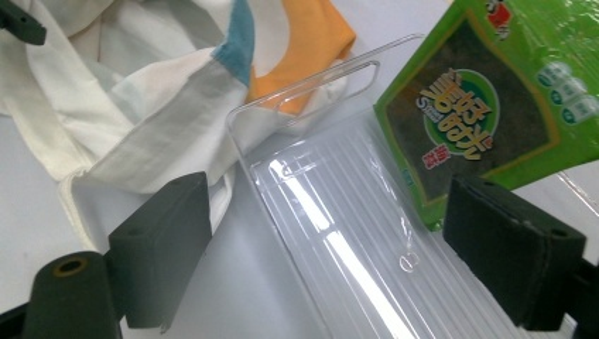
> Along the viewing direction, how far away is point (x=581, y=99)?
0.124m
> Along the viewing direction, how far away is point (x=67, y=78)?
0.237m
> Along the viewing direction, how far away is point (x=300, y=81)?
0.255m
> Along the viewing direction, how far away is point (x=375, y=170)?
0.254m
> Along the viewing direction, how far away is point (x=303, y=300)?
0.215m
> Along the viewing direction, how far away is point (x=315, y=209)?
0.242m
